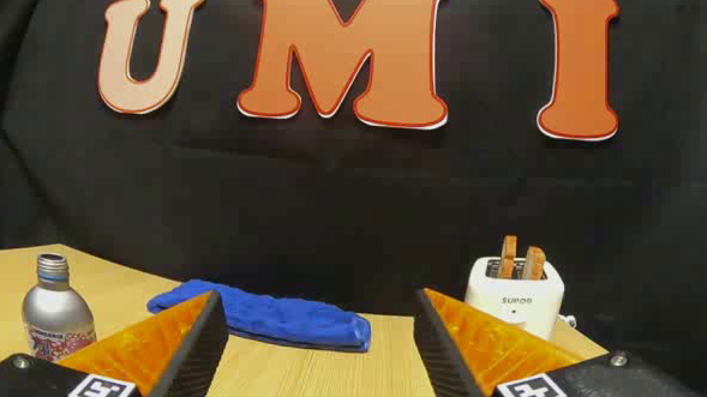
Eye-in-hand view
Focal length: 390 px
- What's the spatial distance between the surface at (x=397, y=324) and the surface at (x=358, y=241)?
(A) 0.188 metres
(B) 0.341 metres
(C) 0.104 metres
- A
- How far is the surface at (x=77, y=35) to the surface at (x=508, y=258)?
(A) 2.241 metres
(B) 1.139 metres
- B
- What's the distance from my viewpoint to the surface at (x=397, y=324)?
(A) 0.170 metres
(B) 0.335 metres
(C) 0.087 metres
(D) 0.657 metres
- D
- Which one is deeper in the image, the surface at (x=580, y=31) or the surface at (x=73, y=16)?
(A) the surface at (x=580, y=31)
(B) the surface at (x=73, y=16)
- B
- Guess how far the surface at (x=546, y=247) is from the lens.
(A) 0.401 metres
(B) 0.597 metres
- B
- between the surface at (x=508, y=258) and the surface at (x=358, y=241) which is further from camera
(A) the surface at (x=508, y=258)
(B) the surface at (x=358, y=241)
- B
